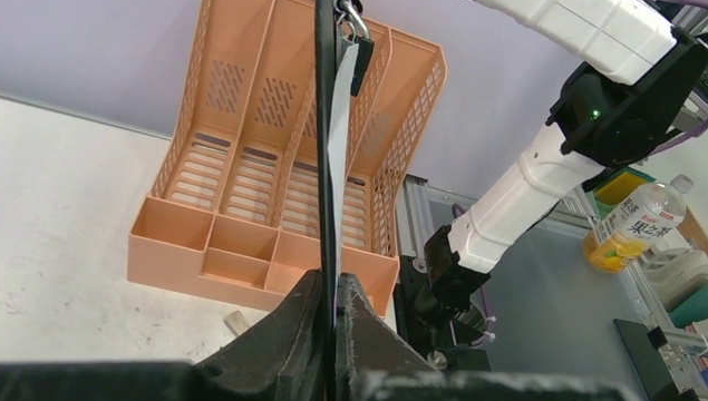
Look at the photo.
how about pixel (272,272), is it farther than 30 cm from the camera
yes
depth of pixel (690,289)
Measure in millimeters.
2108
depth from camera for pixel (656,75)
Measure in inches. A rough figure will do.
16
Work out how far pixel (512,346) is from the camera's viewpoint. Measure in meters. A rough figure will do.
0.72
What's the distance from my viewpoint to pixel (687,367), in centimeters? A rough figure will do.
82
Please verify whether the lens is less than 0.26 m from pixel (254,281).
no
